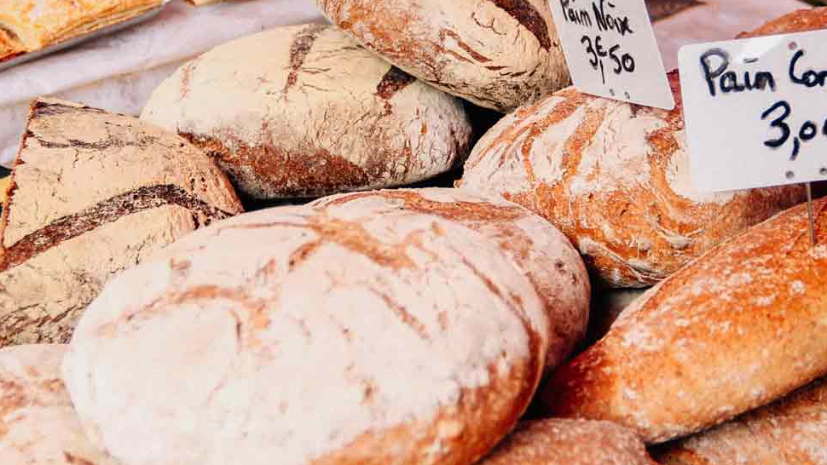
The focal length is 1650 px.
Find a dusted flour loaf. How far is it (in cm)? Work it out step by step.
Location: (322, 349)
Opposite edges: (78, 408), (586, 286)
Size in pixels = √((586 - 78)² + (408 - 286)²) = 522 px
Actual size ≈ 21.9 cm
Depth = focal length × actual size / size in pixels = 1650 × 21.9 / 522 = 69.2 cm
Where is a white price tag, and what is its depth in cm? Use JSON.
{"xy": [800, 106], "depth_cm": 78.1}
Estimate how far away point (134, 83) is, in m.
1.15
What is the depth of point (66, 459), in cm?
69.8
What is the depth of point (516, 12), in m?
1.03
